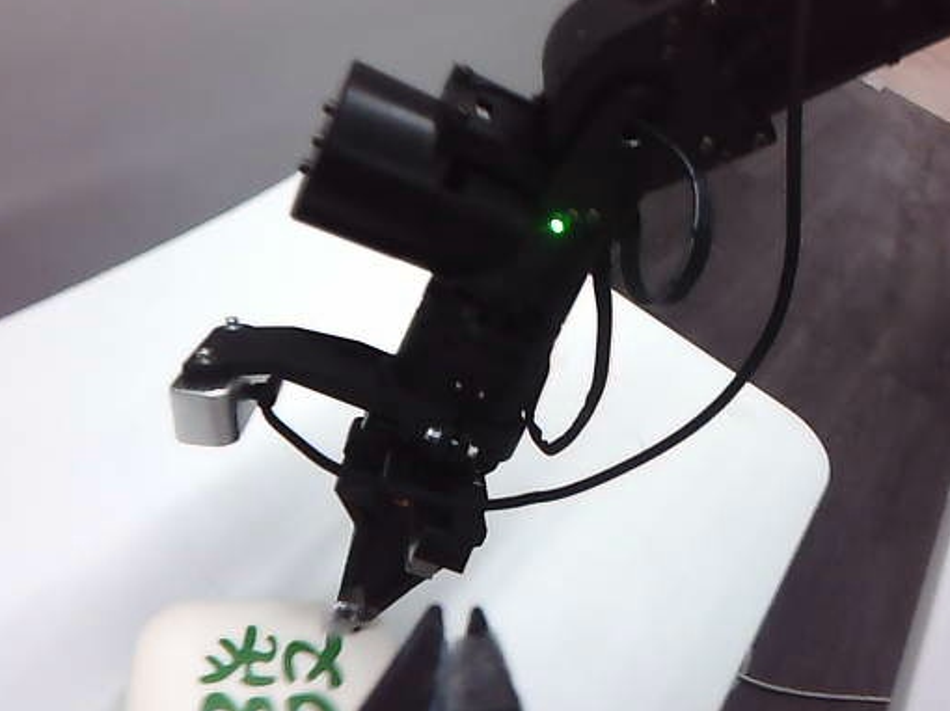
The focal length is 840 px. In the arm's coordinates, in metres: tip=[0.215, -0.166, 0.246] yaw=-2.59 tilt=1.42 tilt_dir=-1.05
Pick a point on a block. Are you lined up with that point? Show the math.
Block: pixel (239, 685)
Where the gripper would land if lowered vertically: below the image
Error right in the image ≈ -0.056 m
Error up in the image ≈ 0.141 m
Image right, in the arm's axes = (cos(yaw), sin(yaw)) = (cos(-2.59), sin(-2.59)) = (-0.852, -0.524)
Image up, in the arm's axes = (-sin(yaw), cos(yaw)) = (0.524, -0.852)
Move = error right × image right + error up × image up = -0.056 × (-0.852, -0.524) + 0.141 × (0.524, -0.852) = (0.122, -0.091) m
New position = tip + move = (0.215, -0.166) + (0.122, -0.091) = (0.337, -0.257) m
Length of the move = √(0.122² + (-0.091)²) = 0.152 m
Lined up (within 0.02 m)? 0.152 ≥ 0.02, so no
